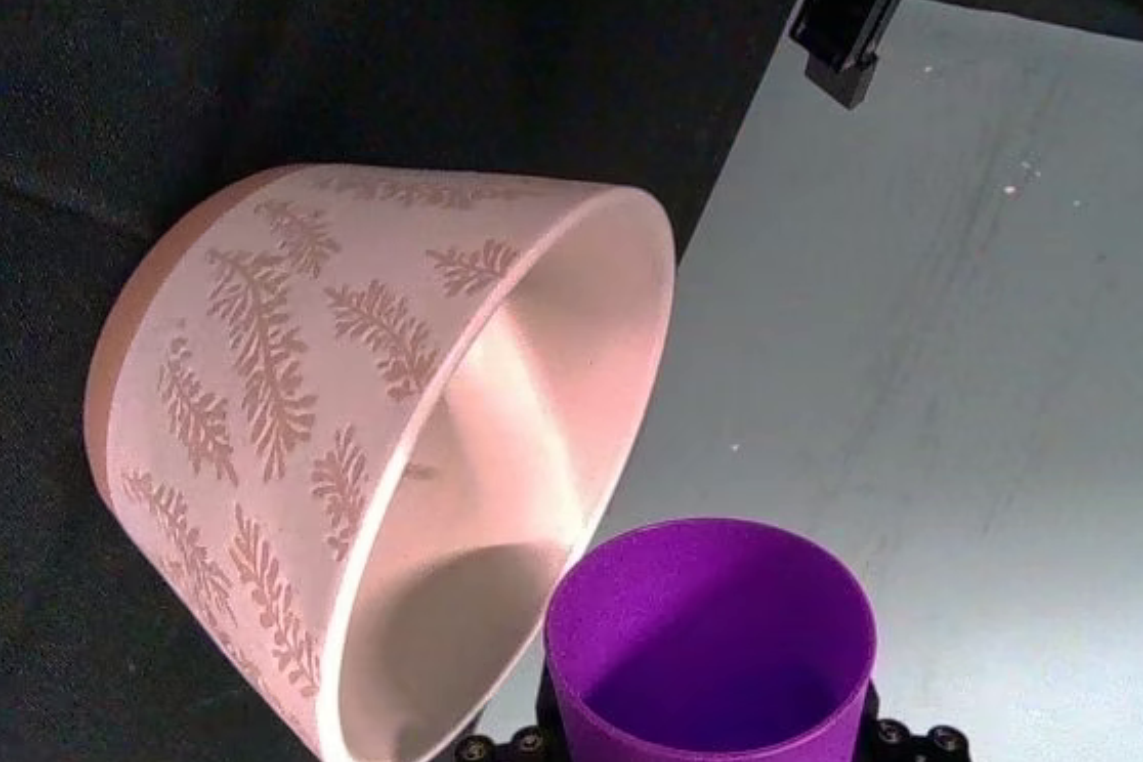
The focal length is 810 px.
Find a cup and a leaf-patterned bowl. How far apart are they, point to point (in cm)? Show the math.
Cup: pixel (713, 638), depth ≈ 16.0 cm
Leaf-patterned bowl: pixel (371, 379), depth ≈ 12.0 cm
Gap in the image plane ≈ 7.5 cm
Depth gap = 16.0 - 12.0 = 4.0 cm
Total distance = sqrt(gap in the image plane^2 + depth gap^2) = sqrt(7.5^2 + 4.0^2) = 8.5 cm
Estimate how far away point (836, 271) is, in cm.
77.1
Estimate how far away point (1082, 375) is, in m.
0.715
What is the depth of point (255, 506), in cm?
12.4
